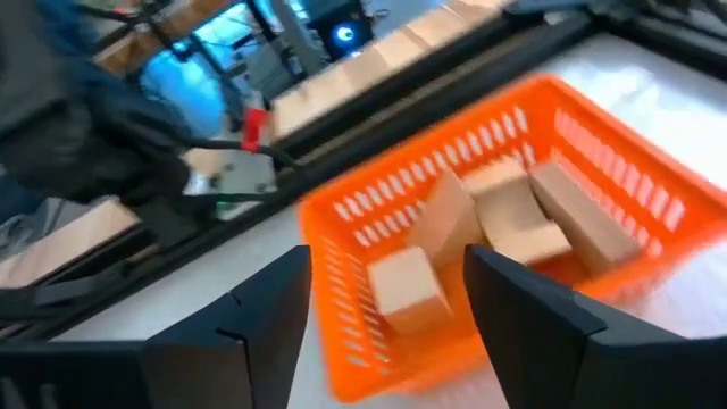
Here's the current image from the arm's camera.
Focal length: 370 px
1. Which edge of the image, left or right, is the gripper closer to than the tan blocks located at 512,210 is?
Left
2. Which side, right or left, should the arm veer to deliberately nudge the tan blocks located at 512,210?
Right
